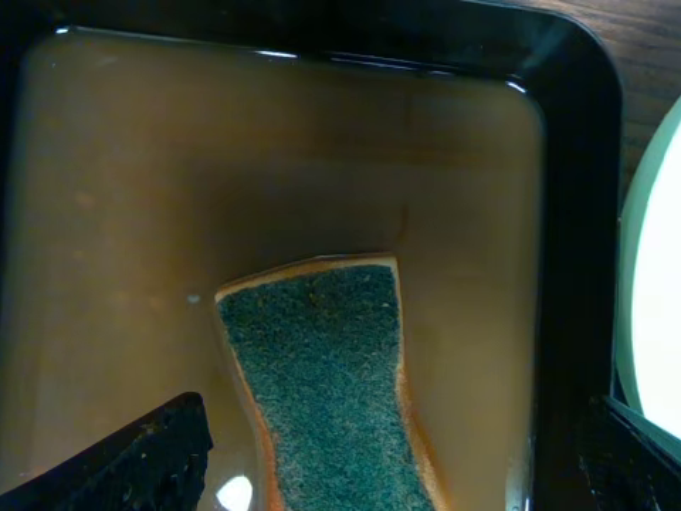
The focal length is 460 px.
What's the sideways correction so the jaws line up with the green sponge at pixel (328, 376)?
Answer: left 18 mm
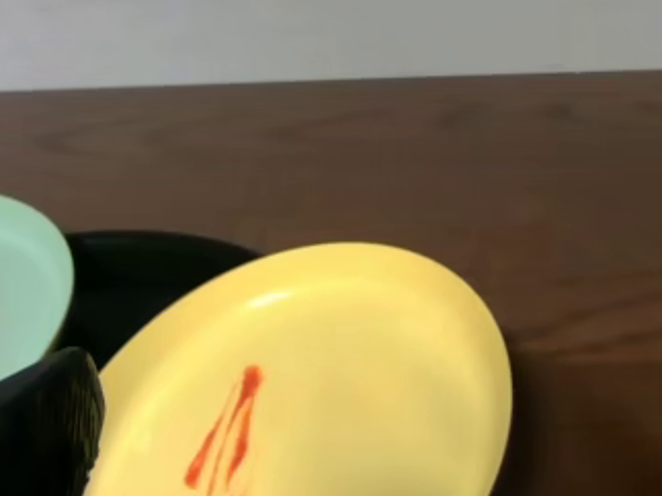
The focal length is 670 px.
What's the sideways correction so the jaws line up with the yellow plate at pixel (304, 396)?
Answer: left 51 mm
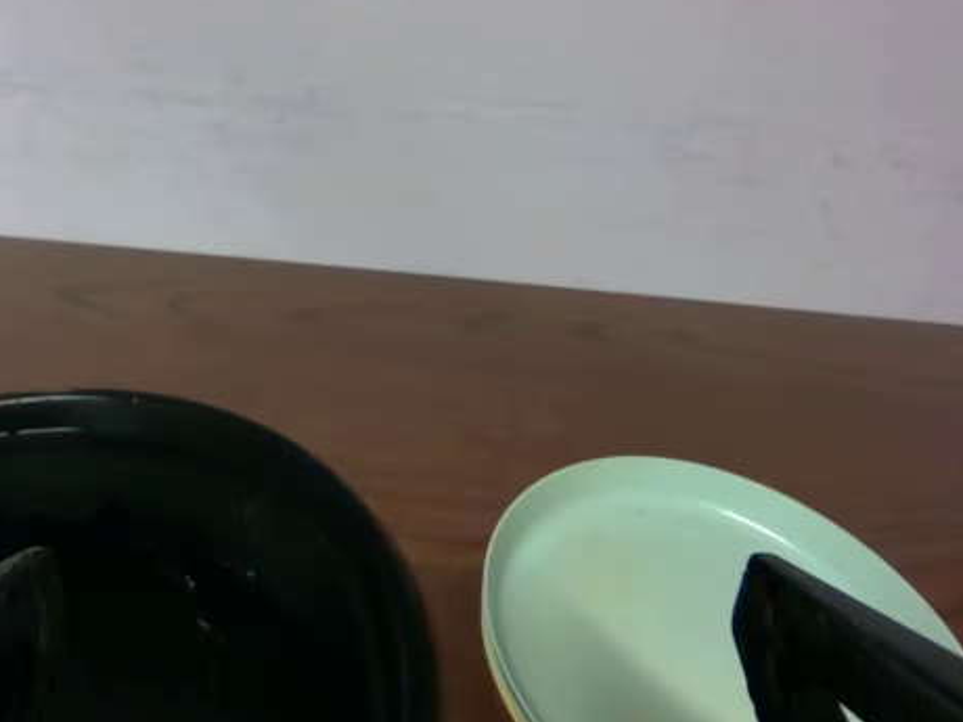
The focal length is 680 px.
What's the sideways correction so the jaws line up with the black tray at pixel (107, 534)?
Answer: left 138 mm
